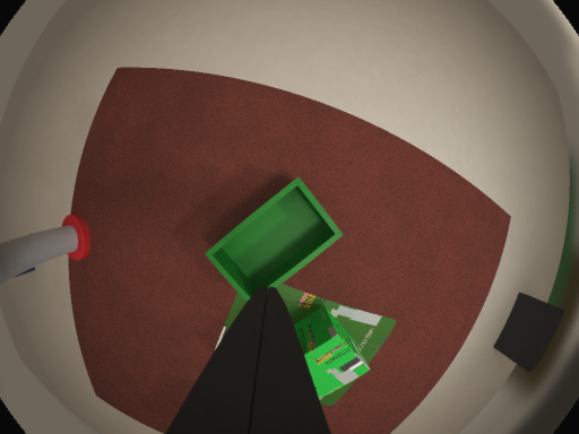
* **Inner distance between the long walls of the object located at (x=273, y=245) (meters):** 0.072 m
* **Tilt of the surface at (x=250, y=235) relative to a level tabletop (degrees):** 0°
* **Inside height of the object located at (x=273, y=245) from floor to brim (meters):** 0.043 m
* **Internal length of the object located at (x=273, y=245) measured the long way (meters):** 0.129 m
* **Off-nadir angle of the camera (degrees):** 6°
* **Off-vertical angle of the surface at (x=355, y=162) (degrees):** 90°
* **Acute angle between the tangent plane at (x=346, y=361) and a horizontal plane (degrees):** 0°
